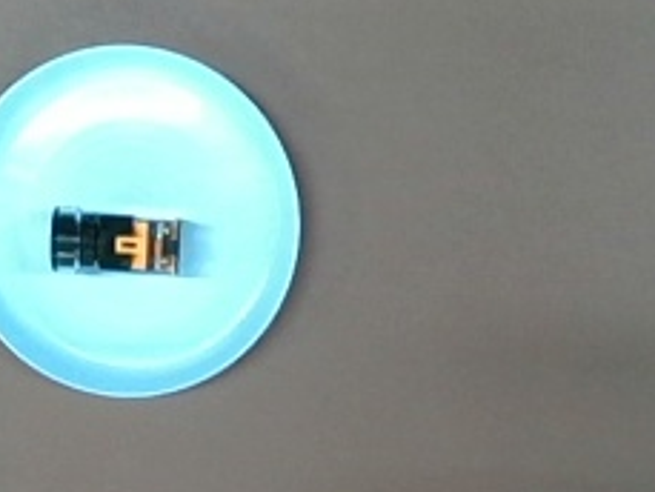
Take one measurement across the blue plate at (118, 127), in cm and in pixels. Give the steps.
Real span ~ 18.5 cm
Edges: (127, 47), (127, 396)
Span in the image = 396 - 47 = 349 px
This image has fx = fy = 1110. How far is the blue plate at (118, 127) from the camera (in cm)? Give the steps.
Distance = focal length * real span / span in the image = 1110 * 18.5 / 349 = 58.8 cm
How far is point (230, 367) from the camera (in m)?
0.62
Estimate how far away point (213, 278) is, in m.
0.60
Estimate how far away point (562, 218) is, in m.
0.60
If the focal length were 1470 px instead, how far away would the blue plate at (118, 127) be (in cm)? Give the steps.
Distance = focal length * real span / span in the image = 1470 * 18.5 / 349 = 77.9 cm
